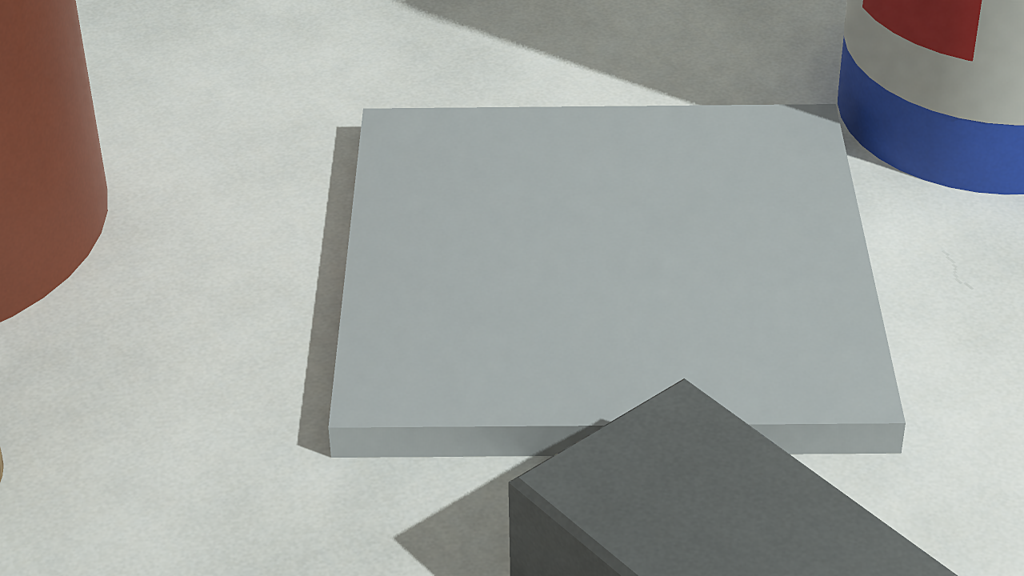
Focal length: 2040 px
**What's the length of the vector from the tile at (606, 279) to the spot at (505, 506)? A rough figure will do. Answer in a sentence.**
The distance of the tile at (606, 279) from the spot at (505, 506) is about 50 millimeters.

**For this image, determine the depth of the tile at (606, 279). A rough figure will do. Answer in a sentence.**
The tile at (606, 279) lies at roughly 337 millimeters from the camera.

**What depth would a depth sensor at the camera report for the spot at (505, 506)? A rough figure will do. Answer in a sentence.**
The spot at (505, 506) appears at a camera distance of 304 millimeters.

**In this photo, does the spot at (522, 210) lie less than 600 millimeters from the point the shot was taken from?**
Yep.

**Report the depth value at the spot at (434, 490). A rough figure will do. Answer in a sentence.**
By my estimate, the spot at (434, 490) is 307 millimeters from the camera.

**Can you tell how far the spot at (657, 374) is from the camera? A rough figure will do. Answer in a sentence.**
The spot at (657, 374) has a depth from the camera of 318 millimeters.

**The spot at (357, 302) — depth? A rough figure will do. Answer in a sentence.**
The range from the camera to the spot at (357, 302) is 333 millimeters.

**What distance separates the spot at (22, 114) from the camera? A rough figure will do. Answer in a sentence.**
Seen from the camera, the spot at (22, 114) lies at a depth of 325 millimeters.

